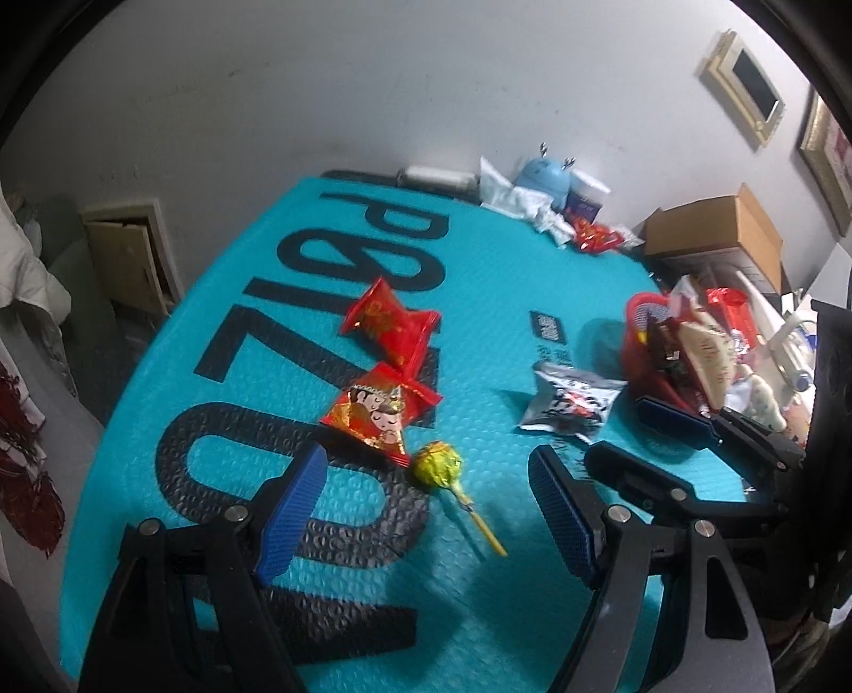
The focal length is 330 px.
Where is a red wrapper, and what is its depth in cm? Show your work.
Pixel: (403, 333)
Endpoints: (355, 303), (426, 347)
Apparent size = sqrt((426 - 355)^2 + (347 - 303)^2) = 84 px
Real size ≈ 6.2 cm
Depth = focal length * real size / apparent size = 330 * 6.2 / 84 = 24.4 cm
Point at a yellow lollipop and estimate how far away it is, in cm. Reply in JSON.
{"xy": [436, 465], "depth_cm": 17.3}
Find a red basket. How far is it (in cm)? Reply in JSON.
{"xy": [643, 378], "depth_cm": 24.1}
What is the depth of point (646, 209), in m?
0.490
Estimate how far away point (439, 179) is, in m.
0.451
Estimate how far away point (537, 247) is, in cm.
40.8
